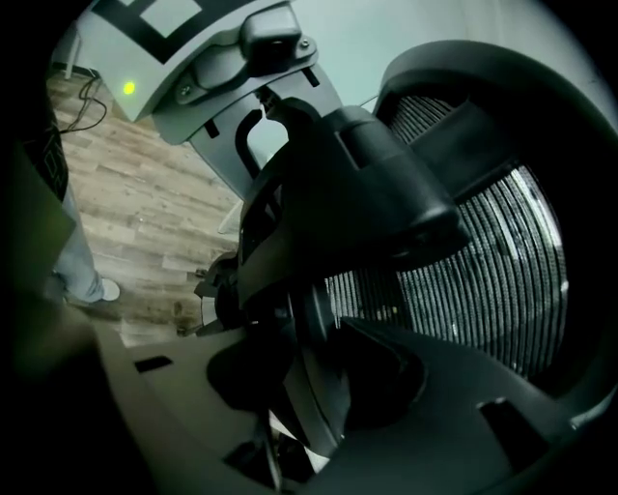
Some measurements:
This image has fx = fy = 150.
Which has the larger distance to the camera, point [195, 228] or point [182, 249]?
point [195, 228]
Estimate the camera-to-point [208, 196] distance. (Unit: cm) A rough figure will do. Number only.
104
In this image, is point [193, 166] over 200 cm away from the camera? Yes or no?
no
